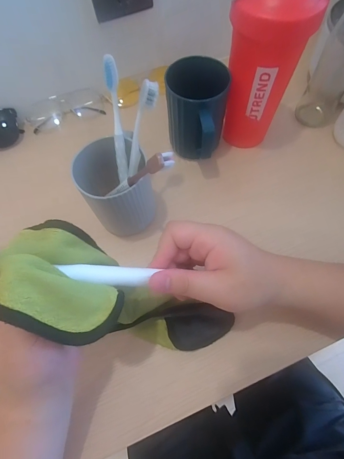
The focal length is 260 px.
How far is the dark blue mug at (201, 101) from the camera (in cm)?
35.4
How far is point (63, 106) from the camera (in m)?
0.421
